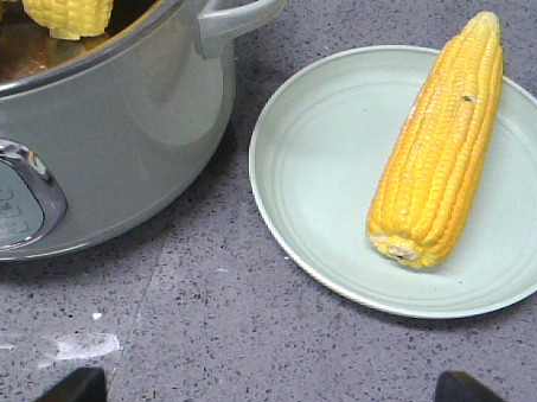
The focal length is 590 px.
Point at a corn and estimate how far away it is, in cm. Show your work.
Position in the image: (419, 212)
Edges: (405, 123), (485, 152)
Size in pixels = sqrt((485 - 405)**2 + (152 - 123)**2) = 85 px
Actual size ~ 4.7 cm
Distance = focal length * actual size / size in pixels = 590 * 4.7 / 85 = 32.6 cm
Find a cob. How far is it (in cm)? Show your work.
Position in the image: (68, 18)
Edges: (33, 19), (108, 19)
Size in pixels = 108 - 33 = 75 px
Actual size ~ 3.9 cm
Distance = focal length * actual size / size in pixels = 590 * 3.9 / 75 = 30.7 cm
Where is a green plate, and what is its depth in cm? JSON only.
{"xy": [326, 131], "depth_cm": 37.8}
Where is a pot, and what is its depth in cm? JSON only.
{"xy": [44, 163], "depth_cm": 25.0}
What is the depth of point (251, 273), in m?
0.34
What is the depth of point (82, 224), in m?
0.29
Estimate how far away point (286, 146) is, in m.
0.37
